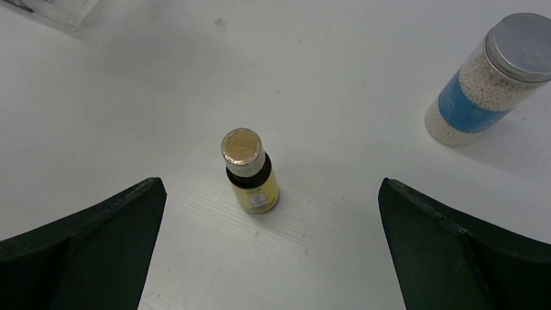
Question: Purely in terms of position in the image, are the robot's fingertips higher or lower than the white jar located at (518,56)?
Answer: Lower

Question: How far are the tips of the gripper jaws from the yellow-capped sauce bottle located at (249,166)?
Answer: 0.095 m

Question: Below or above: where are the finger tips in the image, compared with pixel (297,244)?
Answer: Above

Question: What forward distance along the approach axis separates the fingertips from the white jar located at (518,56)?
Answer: 0.134 m

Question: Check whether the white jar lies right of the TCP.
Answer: Yes

